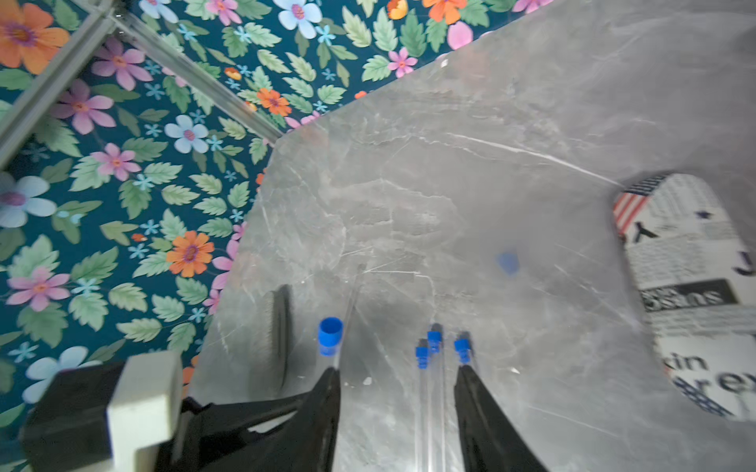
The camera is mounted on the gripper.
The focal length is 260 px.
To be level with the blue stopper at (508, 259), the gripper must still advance 7.2in.
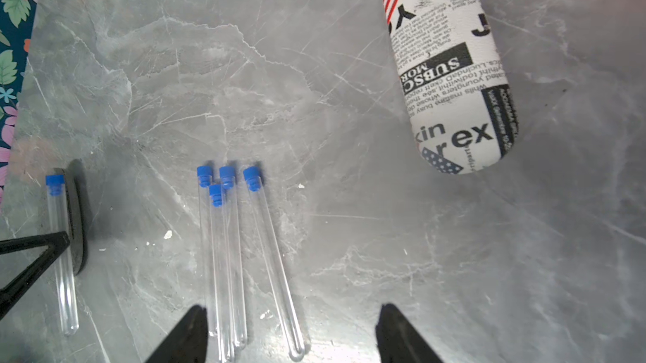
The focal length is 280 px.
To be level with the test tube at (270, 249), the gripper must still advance 5.3in.
